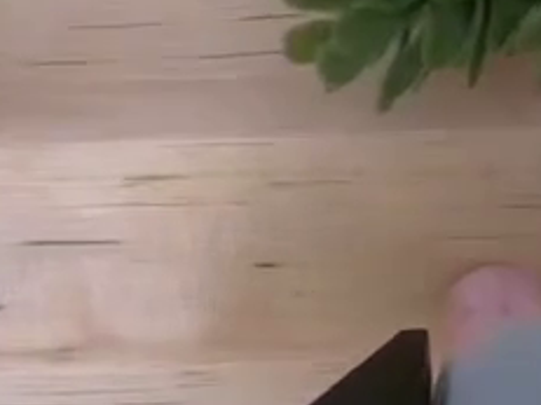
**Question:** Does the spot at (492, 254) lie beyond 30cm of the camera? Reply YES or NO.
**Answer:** NO.

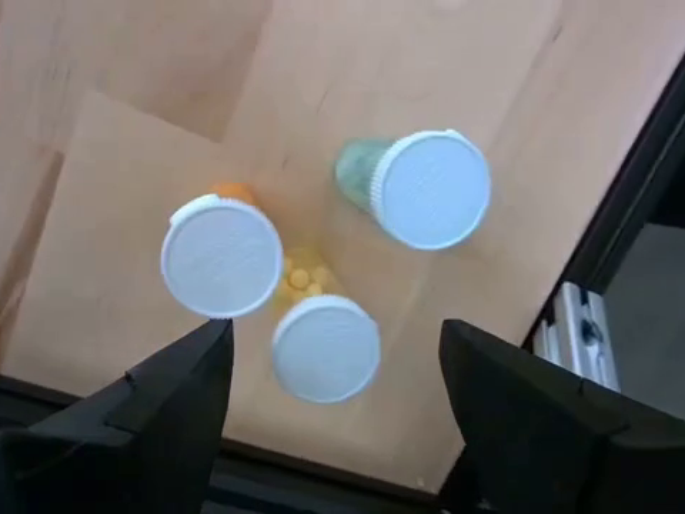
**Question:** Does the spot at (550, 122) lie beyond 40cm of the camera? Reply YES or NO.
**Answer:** NO.

